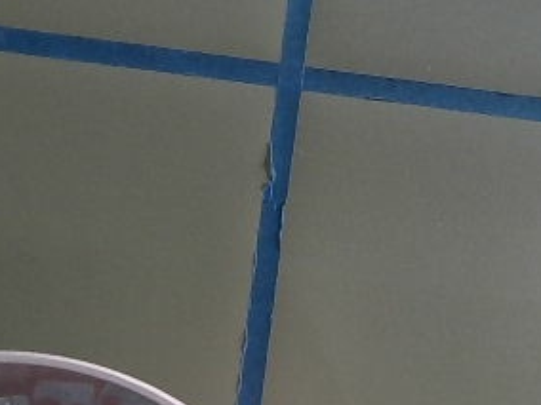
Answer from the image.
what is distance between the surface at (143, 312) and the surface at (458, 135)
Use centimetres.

They're about 15.0 centimetres apart.

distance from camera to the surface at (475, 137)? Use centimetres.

Estimated at 36.6 centimetres.

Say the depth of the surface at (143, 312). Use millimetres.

I'd say 370 millimetres.

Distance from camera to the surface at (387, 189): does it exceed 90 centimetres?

no

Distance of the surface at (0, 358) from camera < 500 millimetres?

yes

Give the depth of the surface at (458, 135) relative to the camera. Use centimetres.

Maybe 36.7 centimetres.

